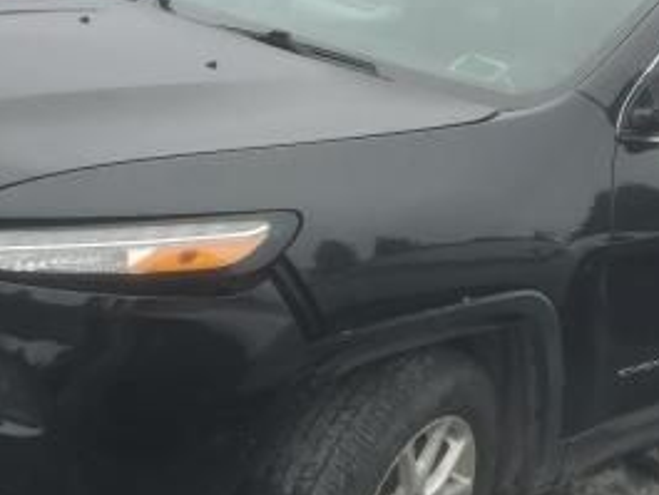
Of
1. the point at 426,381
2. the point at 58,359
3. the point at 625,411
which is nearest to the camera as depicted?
the point at 58,359

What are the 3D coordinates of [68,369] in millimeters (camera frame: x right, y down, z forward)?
(-441, 207, 2299)

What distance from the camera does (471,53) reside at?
10.9ft

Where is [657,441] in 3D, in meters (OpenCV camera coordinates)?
(0.87, 0.52, 3.56)

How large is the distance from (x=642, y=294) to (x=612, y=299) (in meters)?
0.13

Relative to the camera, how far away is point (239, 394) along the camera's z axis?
94.8 inches

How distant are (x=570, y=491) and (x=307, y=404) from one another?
1811 millimetres

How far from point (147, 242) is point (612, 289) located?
4.08ft

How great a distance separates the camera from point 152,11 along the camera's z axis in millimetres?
3728

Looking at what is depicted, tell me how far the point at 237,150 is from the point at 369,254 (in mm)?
318

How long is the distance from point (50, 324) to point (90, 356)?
86 mm

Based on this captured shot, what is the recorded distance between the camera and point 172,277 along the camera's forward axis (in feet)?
7.67

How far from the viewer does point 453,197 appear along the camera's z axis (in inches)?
109

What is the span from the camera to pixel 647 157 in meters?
3.19

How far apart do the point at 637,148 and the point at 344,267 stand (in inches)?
38.5

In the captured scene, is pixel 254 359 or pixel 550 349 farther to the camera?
pixel 550 349

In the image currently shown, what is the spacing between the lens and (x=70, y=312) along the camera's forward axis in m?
2.30

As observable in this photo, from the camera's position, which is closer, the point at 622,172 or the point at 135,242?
the point at 135,242

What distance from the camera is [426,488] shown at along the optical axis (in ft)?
9.49

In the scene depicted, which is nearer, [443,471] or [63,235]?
[63,235]

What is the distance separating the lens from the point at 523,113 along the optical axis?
2995 mm

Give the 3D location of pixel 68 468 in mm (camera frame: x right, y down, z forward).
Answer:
(-449, 382, 2335)

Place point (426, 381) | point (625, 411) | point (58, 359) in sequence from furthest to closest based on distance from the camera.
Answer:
point (625, 411)
point (426, 381)
point (58, 359)
